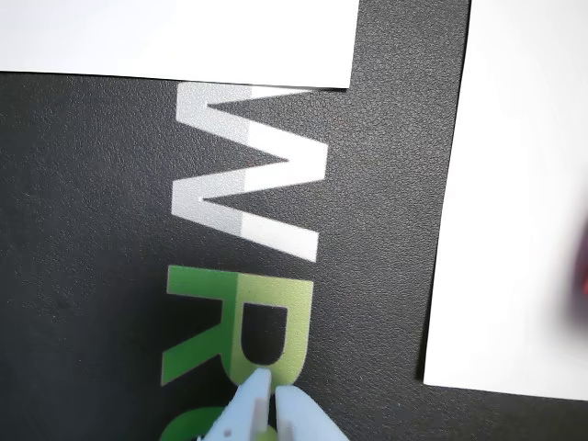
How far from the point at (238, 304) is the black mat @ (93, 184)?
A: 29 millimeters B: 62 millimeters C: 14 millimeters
B
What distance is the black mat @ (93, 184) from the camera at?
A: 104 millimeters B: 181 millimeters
A
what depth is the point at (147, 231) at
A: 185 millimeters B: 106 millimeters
B
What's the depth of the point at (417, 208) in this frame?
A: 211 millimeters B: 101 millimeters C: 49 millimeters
B
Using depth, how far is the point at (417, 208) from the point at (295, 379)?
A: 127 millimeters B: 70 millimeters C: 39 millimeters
B
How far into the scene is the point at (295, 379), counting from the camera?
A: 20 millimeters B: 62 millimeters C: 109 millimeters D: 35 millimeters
C
